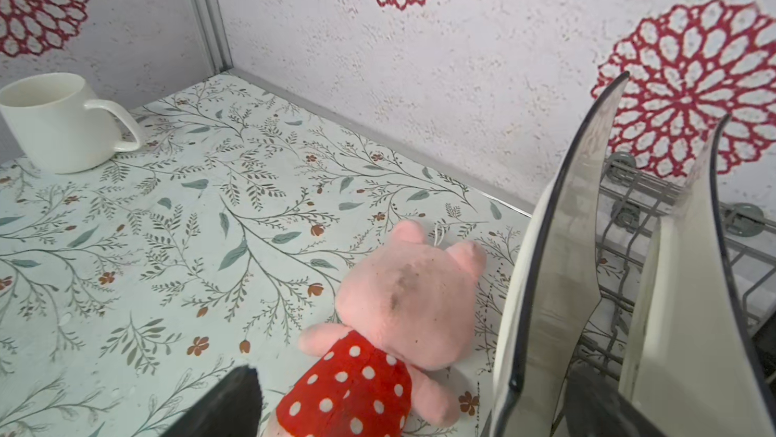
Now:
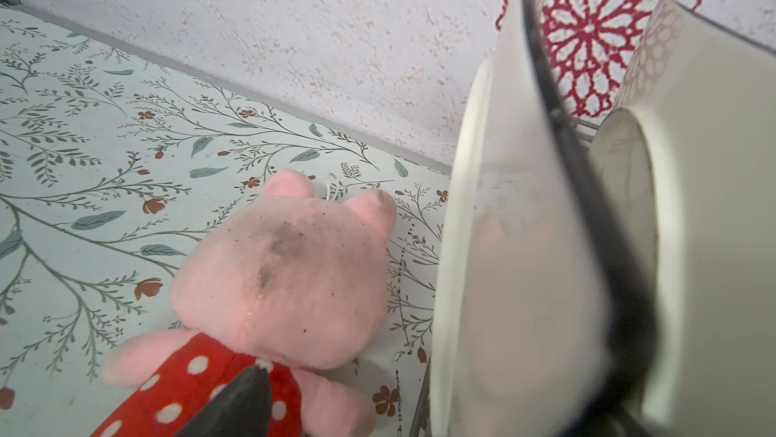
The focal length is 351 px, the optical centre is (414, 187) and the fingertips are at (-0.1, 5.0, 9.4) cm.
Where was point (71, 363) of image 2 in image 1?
[276, 332]
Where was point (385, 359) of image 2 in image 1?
[470, 372]
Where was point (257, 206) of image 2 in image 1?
[389, 247]
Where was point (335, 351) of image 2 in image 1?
[435, 358]
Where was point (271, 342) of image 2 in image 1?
[395, 345]
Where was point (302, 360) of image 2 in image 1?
[413, 360]
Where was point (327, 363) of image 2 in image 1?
[428, 366]
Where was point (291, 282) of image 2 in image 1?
[410, 307]
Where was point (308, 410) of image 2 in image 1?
[415, 395]
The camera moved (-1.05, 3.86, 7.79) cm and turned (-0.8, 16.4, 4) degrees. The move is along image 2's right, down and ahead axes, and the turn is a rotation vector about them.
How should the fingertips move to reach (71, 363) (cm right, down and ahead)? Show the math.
Same point in image 1: (276, 332)
Lens distortion: small
With the camera's turn undone = (276, 332) rotated by (0.8, -16.4, -4) degrees = (156, 365)
Disparity in x = 156 - 71 = 85 px
Pixels from centre = 156 - 414 = -258 px
Depth = (focal length * move right - pixels from centre * move ahead) / disparity = (351 * (-1.05) - (-258) * 7.79) / 85 = (-368.55 - (-2009.82)) / 85 = 1641.27 / 85 = 19.3 cm
Right of the camera: about -18.9 cm
Down from the camera: about 9.1 cm
Offset = (right, down, depth) - fingertips = (-18.9, 9.1, 19.3) - (-0.1, 5.0, 9.4) = (-18.8, 4.1, 9.9) cm
Between the fingers? no
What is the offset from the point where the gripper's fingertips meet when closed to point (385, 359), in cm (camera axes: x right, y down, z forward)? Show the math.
Same point in image 1: (470, 372)
Lens distortion: small
With the camera's turn undone = (470, 372) rotated by (0.8, -16.4, -4) degrees = (381, 363)
Disparity in x = 381 - 385 = -4 px, too small to triangulate
Depth: about 23.4 cm
Right of the camera: about -1.9 cm
Down from the camera: about 10.8 cm
Offset = (right, down, depth) - fingertips = (-1.9, 10.8, 23.4) - (-0.1, 5.0, 9.4) = (-1.8, 5.8, 14.0) cm
Between the fingers? no
